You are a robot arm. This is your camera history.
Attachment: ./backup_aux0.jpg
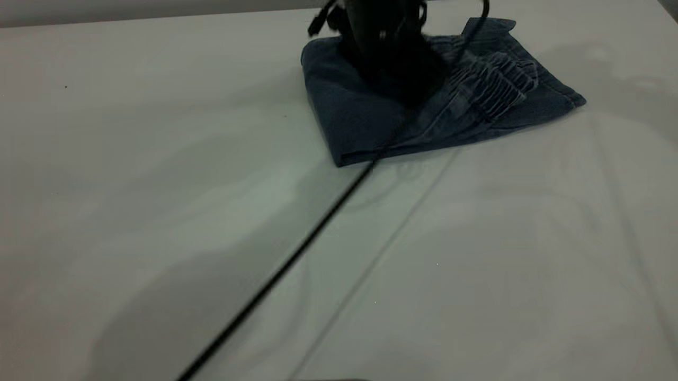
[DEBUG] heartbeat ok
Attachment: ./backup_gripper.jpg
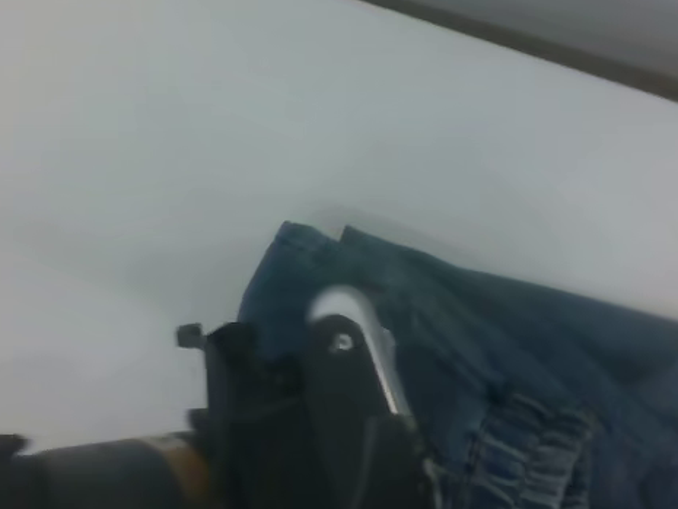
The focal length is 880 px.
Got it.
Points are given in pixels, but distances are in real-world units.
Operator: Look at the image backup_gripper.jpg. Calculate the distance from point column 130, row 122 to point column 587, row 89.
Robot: 292 mm
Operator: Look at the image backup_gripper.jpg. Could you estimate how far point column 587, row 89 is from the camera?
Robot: 516 mm
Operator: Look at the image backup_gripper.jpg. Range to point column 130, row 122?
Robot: 593 mm
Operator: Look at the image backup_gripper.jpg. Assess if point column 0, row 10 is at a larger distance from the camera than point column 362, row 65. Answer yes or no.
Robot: Yes
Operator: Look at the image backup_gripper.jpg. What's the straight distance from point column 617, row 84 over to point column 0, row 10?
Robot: 449 mm
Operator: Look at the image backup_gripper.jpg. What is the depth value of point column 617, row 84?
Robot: 513 mm
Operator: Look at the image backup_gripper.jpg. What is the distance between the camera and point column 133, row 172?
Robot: 577 mm
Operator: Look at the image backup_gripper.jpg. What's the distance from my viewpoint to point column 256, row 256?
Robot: 530 mm
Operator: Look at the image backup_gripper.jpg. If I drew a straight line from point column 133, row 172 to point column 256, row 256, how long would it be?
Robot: 112 mm
